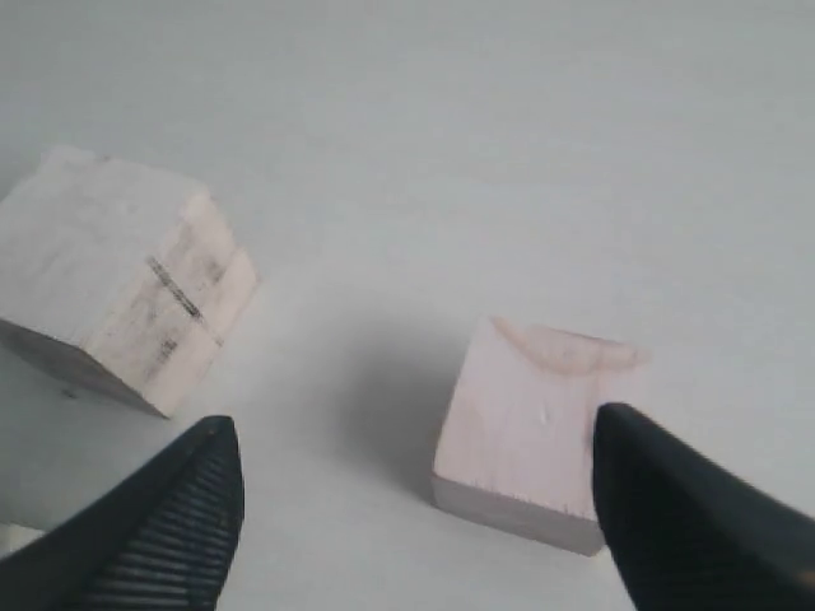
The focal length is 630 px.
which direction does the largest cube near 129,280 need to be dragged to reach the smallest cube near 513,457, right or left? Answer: right
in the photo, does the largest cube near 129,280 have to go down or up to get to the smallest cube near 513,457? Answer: down
